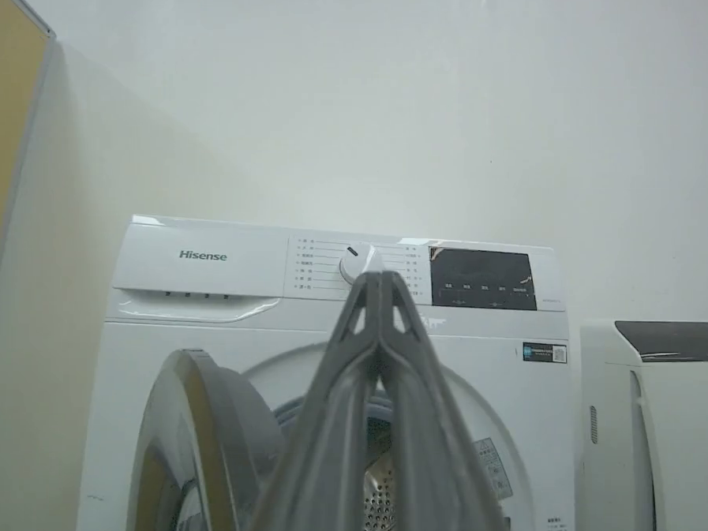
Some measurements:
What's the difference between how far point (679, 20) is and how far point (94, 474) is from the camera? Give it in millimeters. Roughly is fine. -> How much farther point (679, 20) is than point (94, 474) from the camera: 676 mm.
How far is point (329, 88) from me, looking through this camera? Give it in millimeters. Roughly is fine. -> The distance between the lens and point (329, 88) is 1081 mm.
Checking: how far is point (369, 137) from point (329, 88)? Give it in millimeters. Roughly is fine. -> Taking depth into account, point (369, 137) and point (329, 88) are 180 mm apart.
